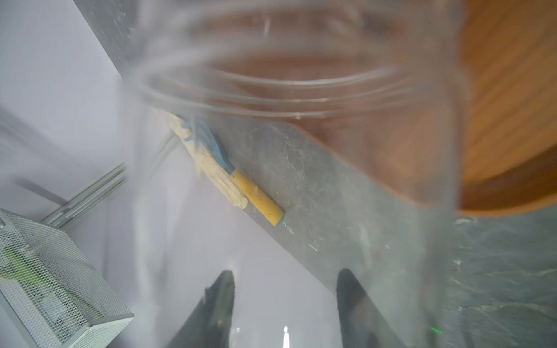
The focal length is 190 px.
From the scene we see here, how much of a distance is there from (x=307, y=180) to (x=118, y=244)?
21.94 inches

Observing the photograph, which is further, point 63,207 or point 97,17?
point 63,207

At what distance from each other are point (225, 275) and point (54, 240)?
615 millimetres

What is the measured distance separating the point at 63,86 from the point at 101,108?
76 millimetres

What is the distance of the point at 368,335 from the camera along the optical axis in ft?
0.203

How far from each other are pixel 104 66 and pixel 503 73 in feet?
1.864

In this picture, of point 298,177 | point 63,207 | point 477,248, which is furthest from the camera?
point 63,207

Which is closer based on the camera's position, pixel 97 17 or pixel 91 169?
pixel 97 17

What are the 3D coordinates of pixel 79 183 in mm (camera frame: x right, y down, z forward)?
(-513, 27, 497)

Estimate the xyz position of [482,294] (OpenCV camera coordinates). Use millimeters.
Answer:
(150, 85, 145)

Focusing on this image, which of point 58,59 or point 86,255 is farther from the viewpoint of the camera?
point 86,255

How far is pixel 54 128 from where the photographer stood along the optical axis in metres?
0.392

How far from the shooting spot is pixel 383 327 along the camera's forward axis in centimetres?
6.1

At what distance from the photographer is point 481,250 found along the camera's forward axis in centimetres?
12.1

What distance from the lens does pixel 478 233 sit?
4.51 inches

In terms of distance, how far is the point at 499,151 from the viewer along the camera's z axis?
79 millimetres

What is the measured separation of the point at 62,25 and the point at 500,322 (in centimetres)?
64.8

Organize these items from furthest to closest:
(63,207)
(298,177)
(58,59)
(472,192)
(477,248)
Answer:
(63,207), (58,59), (298,177), (477,248), (472,192)

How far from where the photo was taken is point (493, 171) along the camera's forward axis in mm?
86

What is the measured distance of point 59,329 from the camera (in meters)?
0.310

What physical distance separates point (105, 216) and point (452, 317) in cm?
73.1

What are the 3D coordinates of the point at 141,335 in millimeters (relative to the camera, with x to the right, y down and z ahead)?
(-312, 342, 435)

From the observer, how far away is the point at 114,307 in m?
0.406
